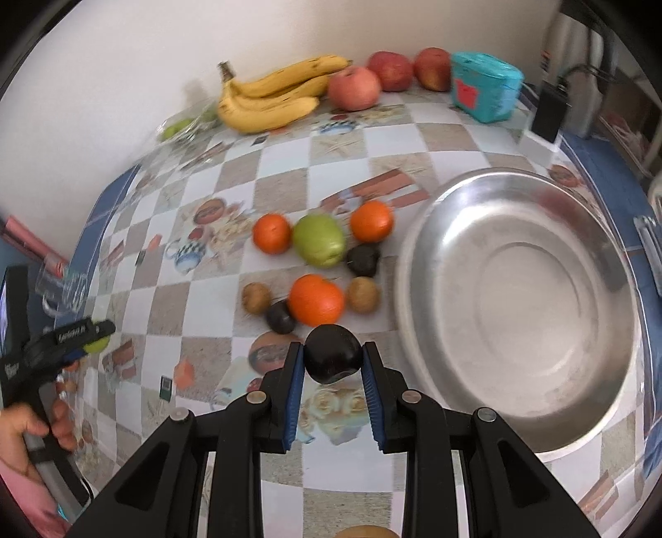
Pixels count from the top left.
Operator: Give me the depth of the spot at (190, 406).
Robot: about 189 mm
Operator: What depth would a depth sensor at the camera report for the spot at (437, 120)?
Robot: about 252 mm
Operator: Estimate how far from the lens the spot at (436, 119) is.
Robot: about 252 mm
Operator: What's the distance from my viewpoint to the spot at (466, 456)?
Robot: about 58 mm
Operator: Which of these two is further from the camera: the spot at (501, 131), the spot at (438, 356)?
Robot: the spot at (501, 131)
